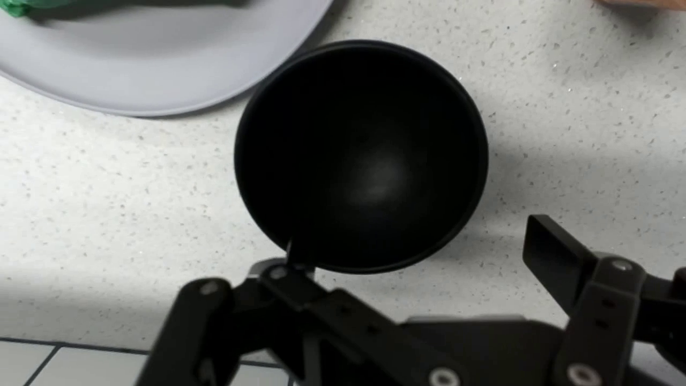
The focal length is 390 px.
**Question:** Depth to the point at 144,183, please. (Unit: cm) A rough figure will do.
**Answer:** It's 27 cm away.

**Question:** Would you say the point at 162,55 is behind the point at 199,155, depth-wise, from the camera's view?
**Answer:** nope

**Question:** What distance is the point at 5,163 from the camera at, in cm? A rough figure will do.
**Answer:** It's about 26 cm away.

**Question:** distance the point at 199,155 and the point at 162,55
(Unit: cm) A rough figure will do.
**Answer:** Approximately 6 cm.

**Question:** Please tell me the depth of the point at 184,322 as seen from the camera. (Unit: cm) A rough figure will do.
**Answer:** Its depth is about 9 cm.

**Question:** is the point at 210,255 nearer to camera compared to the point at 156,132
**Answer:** nope

